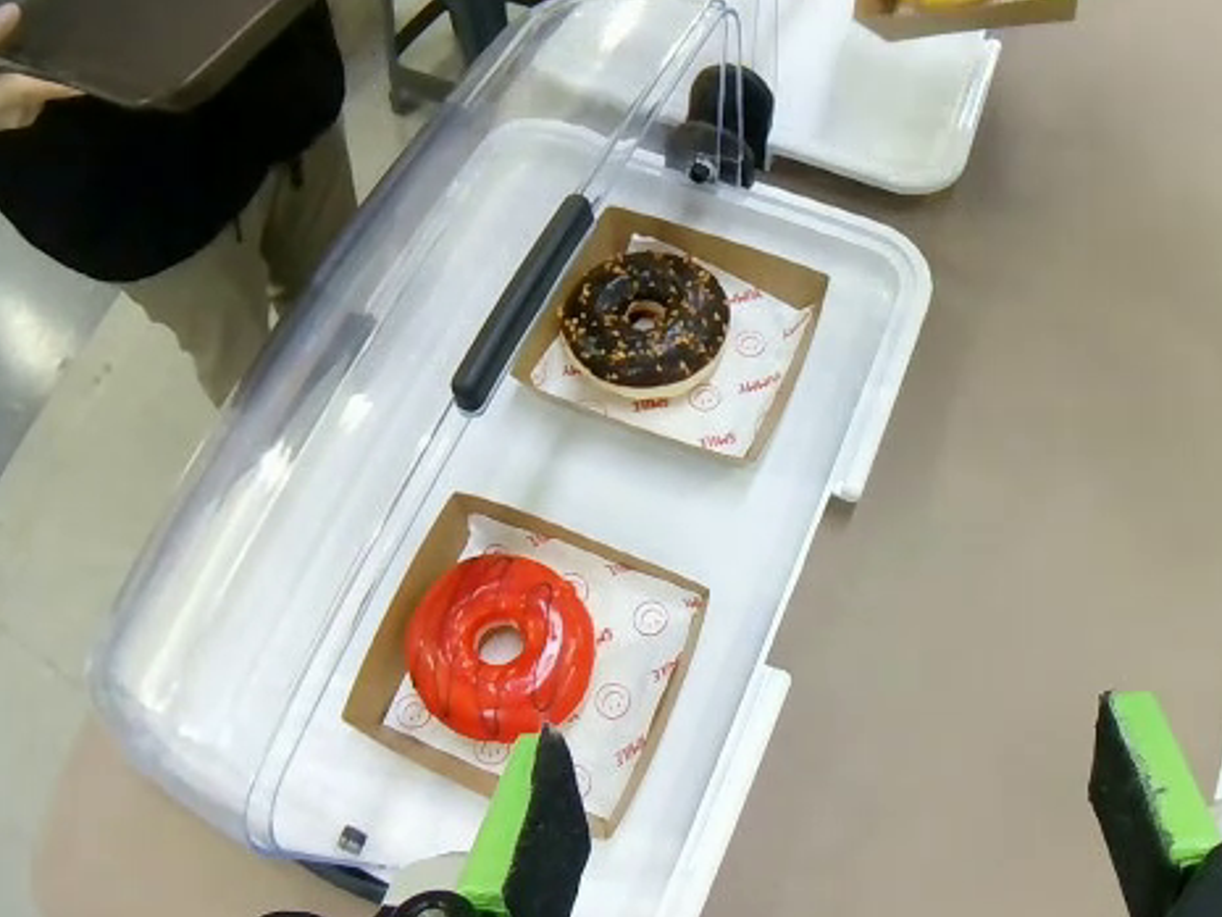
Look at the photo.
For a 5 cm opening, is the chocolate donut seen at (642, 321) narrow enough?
nope
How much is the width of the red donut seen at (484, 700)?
about 8.7 cm
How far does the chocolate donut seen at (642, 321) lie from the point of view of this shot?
about 51.8 cm
